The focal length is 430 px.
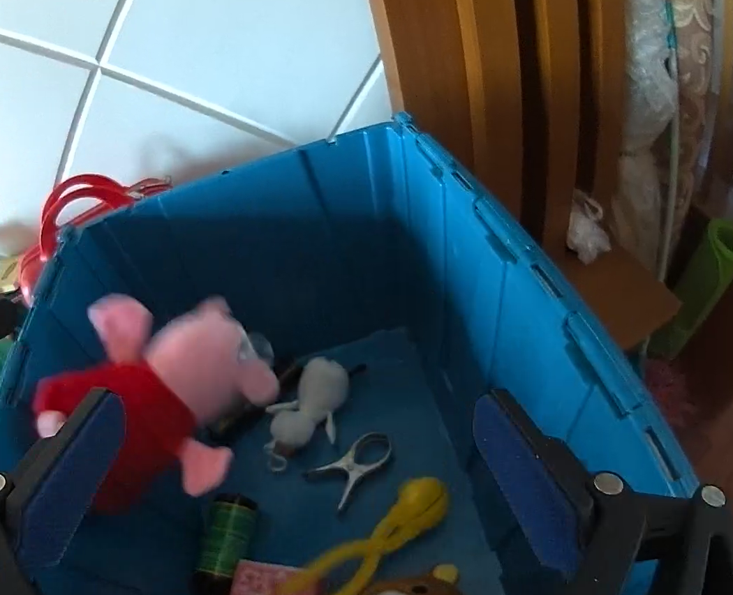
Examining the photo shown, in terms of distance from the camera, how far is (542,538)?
7.9 centimetres

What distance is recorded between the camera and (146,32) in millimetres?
463

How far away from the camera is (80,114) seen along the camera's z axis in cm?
51.1

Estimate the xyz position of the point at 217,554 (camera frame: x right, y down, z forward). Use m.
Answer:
(-0.141, 0.271, 0.365)

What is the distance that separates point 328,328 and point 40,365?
0.349m

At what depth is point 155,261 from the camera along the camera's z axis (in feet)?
1.449

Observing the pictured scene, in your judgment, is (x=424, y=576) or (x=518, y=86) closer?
(x=424, y=576)

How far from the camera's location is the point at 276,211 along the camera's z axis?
1.433 ft

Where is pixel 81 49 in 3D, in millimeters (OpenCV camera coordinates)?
(-408, -363, 444)

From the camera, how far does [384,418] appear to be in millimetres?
493

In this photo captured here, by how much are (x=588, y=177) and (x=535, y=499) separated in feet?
2.348

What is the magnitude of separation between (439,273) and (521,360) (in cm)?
14.6

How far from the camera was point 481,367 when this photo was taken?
1.103 ft

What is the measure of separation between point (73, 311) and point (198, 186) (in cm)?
18.2

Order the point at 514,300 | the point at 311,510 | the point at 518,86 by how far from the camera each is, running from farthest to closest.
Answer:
the point at 518,86 > the point at 311,510 > the point at 514,300

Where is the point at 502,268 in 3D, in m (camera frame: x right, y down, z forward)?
(0.085, -0.017, 0.256)

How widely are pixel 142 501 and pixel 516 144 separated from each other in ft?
2.127

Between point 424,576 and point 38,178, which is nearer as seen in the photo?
point 424,576

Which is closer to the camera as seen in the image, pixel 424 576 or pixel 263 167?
pixel 424 576

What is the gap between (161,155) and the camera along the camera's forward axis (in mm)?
602

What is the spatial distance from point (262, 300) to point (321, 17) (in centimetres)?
41.3

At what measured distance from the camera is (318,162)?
41.5 cm

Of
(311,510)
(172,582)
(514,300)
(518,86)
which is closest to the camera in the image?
(514,300)
